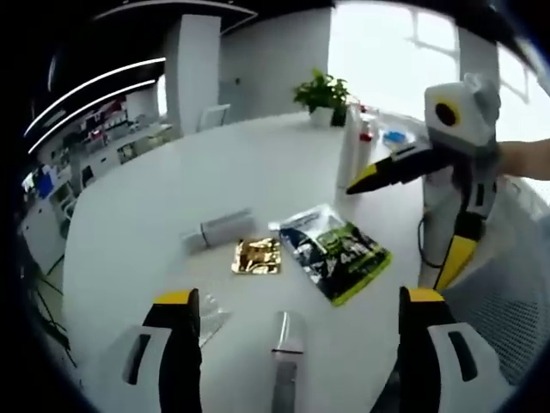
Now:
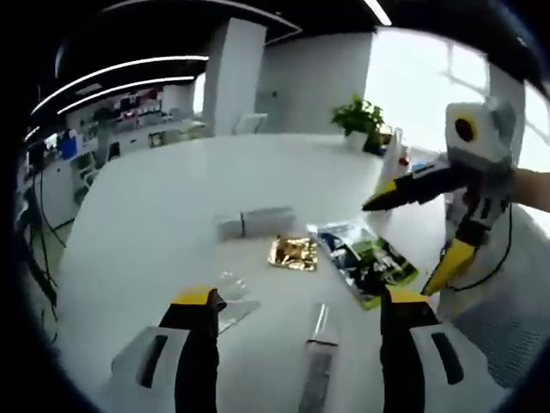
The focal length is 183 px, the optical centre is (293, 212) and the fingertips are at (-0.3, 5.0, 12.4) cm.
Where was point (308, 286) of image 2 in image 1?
[274, 290]
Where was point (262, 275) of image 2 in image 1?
[228, 286]
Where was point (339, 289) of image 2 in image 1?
[306, 288]
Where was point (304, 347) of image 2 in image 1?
[271, 356]
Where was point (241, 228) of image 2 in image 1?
[204, 240]
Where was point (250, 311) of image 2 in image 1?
[222, 324]
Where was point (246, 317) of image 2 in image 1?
[220, 330]
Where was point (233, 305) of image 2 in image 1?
[205, 321]
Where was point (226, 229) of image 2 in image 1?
[192, 242]
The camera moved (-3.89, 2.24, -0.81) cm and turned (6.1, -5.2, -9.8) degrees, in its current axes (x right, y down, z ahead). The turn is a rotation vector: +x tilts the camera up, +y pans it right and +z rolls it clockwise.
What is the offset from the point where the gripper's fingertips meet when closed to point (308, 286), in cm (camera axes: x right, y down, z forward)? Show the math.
Match in image 1: (274, 290)
Lens distortion: too large to triangulate
Depth ≈ 19.5 cm
Right of the camera ≈ 1.8 cm
Down from the camera ≈ 8.5 cm
Offset = (right, down, depth) − fingertips = (1.8, 8.5, 19.5) − (-0.3, 5.0, 12.4) = (2.1, 3.5, 7.1) cm
Between the fingers? no
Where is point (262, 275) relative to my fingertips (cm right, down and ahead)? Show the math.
Match in image 1: (228, 286)
Lens distortion: too large to triangulate
Depth ≈ 20.1 cm
Right of the camera ≈ -3.6 cm
Down from the camera ≈ 7.3 cm
Offset = (right, down, depth) − fingertips = (-3.6, 7.3, 20.1) − (-0.3, 5.0, 12.4) = (-3.3, 2.3, 7.7) cm
Between the fingers? no
